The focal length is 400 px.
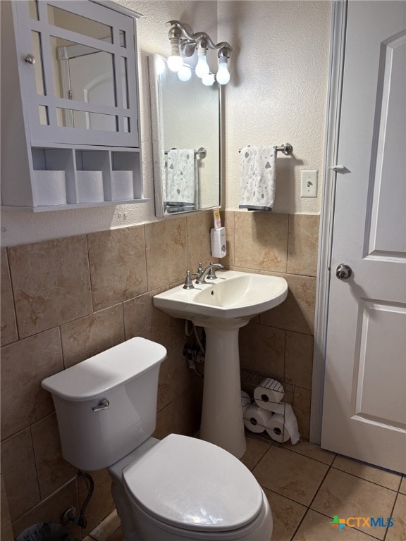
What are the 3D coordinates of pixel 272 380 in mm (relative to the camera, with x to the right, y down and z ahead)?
(366, 577, 2104)

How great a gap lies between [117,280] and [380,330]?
1155 mm

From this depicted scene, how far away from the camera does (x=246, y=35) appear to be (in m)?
1.84

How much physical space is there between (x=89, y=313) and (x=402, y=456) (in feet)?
5.05

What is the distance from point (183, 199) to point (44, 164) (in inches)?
28.9

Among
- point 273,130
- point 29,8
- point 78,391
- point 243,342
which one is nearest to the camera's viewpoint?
point 29,8

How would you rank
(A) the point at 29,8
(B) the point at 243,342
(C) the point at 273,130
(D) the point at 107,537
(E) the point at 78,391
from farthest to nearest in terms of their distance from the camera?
(B) the point at 243,342 > (C) the point at 273,130 > (D) the point at 107,537 > (E) the point at 78,391 > (A) the point at 29,8

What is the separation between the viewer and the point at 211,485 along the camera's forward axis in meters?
1.19

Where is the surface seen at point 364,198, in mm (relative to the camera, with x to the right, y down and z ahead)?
(670, -301, 1662)

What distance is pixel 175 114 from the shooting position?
174 centimetres

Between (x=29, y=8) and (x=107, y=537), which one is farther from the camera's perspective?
(x=107, y=537)

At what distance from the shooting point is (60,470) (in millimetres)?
1407

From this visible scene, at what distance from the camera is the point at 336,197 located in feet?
5.65

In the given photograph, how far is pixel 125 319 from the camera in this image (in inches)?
63.4

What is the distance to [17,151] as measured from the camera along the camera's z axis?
1.06m

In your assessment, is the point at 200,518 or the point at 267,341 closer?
the point at 200,518

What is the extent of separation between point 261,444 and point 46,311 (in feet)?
4.49

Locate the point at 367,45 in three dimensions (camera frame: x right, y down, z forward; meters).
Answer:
(0.63, -0.87, 1.54)

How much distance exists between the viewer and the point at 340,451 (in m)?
1.97

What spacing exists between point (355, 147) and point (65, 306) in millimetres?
1290

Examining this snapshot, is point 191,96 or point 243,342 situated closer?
point 191,96

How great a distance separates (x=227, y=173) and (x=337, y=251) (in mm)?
687

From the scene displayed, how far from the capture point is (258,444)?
2.08 meters
